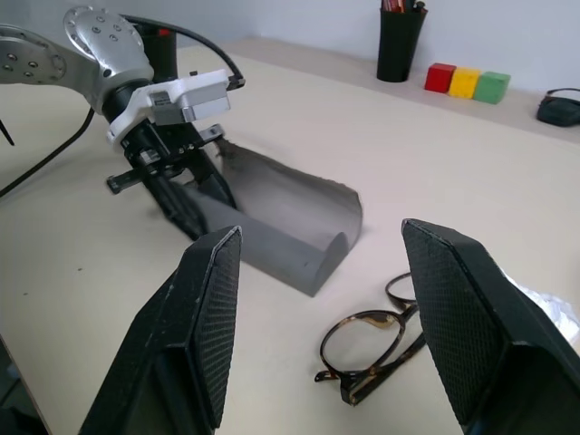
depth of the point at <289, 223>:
31 centimeters
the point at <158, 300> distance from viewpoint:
7 centimeters
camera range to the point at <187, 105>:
24 centimeters
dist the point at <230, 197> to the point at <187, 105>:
9 centimeters
